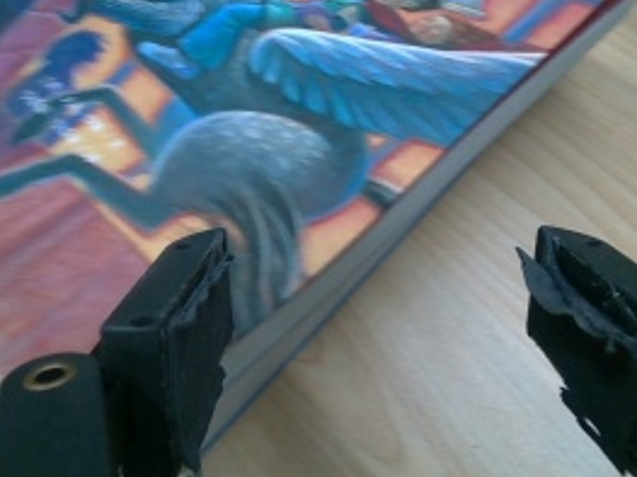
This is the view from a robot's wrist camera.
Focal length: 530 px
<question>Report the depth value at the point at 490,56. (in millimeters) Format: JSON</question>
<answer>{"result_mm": 152}</answer>
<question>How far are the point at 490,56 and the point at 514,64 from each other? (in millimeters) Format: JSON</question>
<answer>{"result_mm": 8}</answer>
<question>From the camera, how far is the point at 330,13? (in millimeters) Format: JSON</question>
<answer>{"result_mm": 173}</answer>
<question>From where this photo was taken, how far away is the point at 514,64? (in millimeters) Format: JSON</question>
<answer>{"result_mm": 148}</answer>
